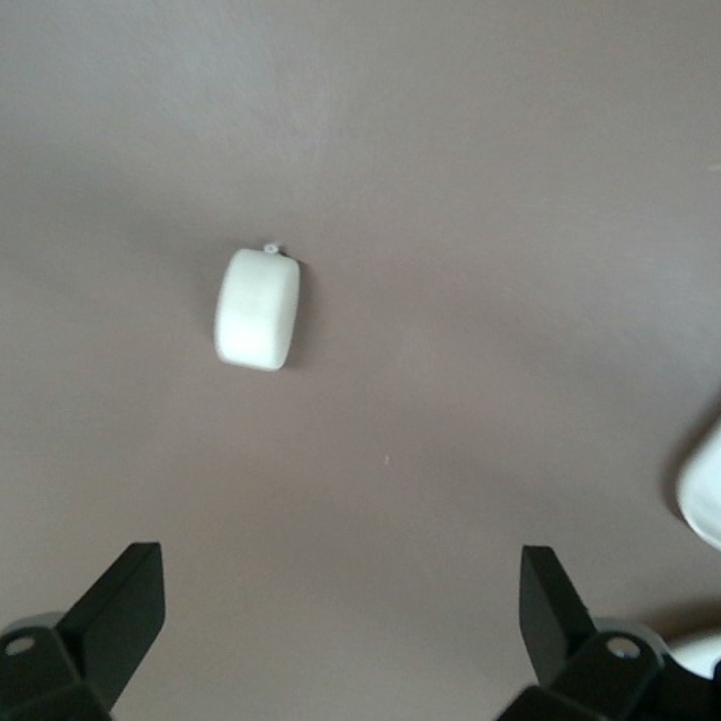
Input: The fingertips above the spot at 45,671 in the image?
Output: yes
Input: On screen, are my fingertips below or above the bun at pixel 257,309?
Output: below
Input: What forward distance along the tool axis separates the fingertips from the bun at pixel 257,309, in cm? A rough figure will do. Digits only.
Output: 15
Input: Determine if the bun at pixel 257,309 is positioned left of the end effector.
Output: yes
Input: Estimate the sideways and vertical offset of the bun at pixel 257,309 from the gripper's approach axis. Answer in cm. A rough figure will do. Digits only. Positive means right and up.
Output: (-5, 7)
